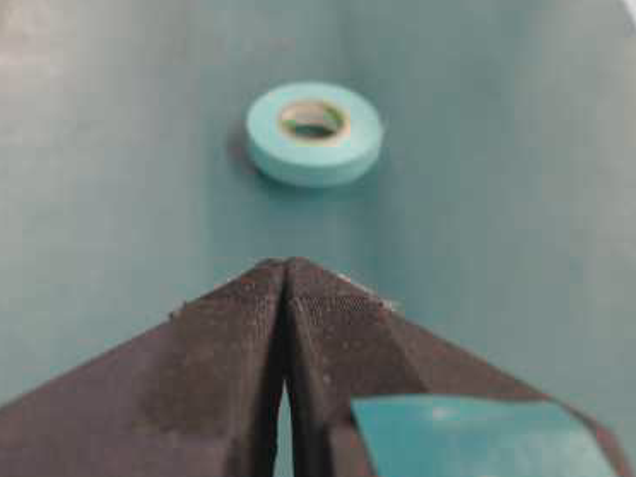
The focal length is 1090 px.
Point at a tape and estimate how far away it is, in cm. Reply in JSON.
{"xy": [312, 132], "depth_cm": 44.4}
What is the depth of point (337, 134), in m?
0.429
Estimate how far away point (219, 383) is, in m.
0.096
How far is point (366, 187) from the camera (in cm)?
42.2
